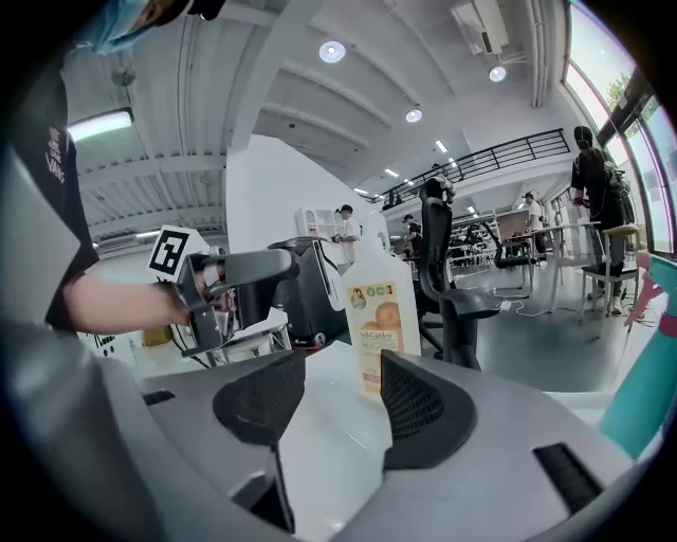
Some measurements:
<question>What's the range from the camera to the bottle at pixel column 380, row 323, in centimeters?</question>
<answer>about 20.5 centimeters</answer>
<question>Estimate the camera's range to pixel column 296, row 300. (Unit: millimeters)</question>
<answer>about 1407 millimeters</answer>
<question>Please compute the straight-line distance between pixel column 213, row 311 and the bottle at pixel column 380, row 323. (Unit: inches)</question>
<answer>about 8.2 inches</answer>
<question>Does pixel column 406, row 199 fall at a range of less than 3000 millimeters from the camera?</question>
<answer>no</answer>
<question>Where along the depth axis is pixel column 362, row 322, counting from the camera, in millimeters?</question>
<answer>about 221 millimeters</answer>
